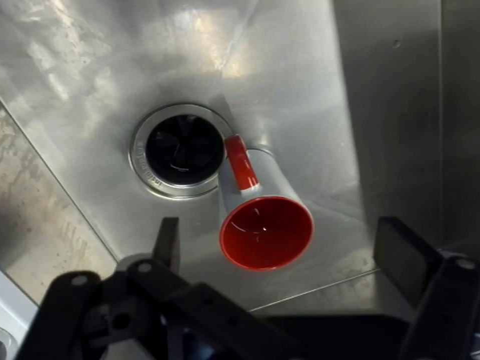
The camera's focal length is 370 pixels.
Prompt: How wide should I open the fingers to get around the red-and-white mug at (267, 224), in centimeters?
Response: Approximately 7.2 cm.

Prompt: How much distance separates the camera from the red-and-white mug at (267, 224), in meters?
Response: It's 0.385 m away.

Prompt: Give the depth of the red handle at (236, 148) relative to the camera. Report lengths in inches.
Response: It's about 12.9 in away.

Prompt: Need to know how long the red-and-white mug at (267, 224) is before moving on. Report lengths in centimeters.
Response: around 12.5 cm

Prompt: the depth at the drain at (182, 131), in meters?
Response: The camera is 0.420 m from the drain at (182, 131).

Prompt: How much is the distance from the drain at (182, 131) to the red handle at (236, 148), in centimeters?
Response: I'd say 11.1 cm.

